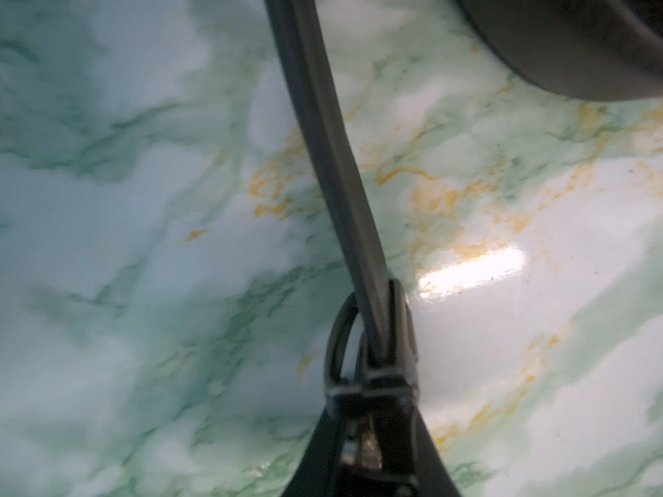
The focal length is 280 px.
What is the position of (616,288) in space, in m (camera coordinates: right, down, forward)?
(0.098, 0.013, 0.086)

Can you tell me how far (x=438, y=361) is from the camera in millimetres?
95

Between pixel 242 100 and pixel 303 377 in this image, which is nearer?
pixel 242 100

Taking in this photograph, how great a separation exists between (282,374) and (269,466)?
35 mm

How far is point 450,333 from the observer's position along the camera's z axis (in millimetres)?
92

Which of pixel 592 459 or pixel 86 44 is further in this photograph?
pixel 592 459

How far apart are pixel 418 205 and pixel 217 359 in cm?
7.7

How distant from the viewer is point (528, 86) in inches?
2.79

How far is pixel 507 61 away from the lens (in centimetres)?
6.9

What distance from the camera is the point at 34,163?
0.267 ft

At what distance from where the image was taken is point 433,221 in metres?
0.082

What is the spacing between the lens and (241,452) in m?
0.105

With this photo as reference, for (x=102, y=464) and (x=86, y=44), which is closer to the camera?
(x=86, y=44)

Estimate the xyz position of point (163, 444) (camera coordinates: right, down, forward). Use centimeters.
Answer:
(-5.5, 6.1, 10.4)

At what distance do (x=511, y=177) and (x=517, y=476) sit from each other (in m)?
0.111

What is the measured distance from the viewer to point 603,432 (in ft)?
0.337

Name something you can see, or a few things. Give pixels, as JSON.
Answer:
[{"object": "dark buckle", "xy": [374, 308]}]

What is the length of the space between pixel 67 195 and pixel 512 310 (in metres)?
0.134
